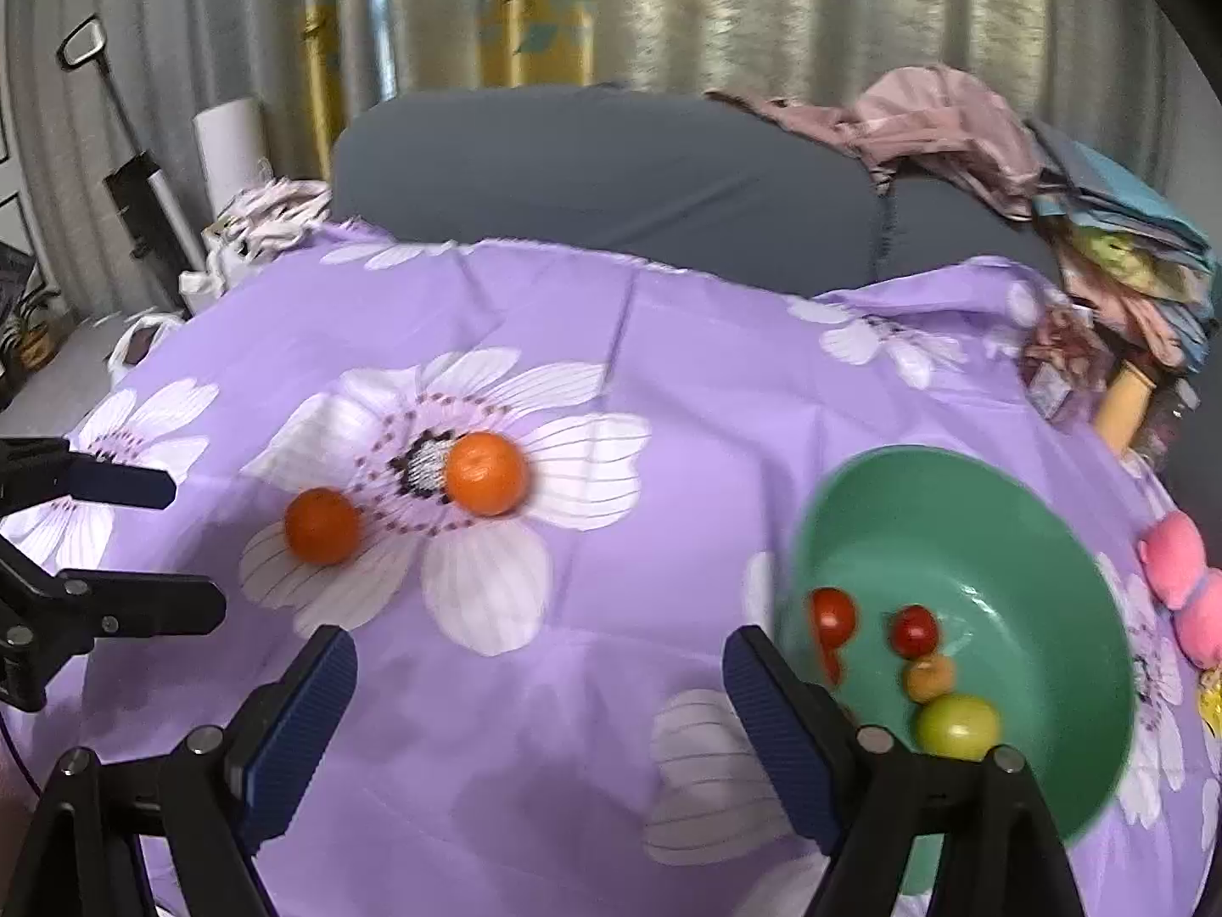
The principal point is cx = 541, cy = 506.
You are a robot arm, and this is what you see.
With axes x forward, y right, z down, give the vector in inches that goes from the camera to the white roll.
(31.5, -28.0, -31.6)
